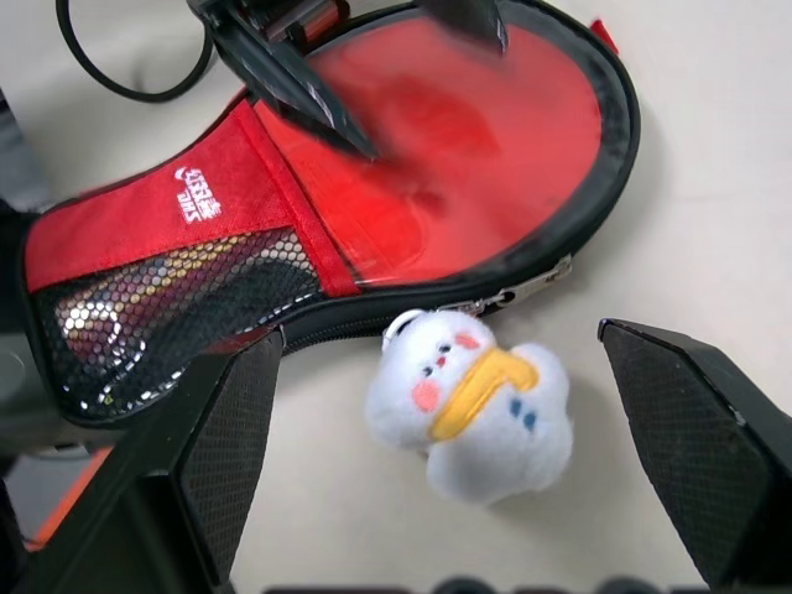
Operator: width of the small white plush charm?
Robot: 6.1 cm
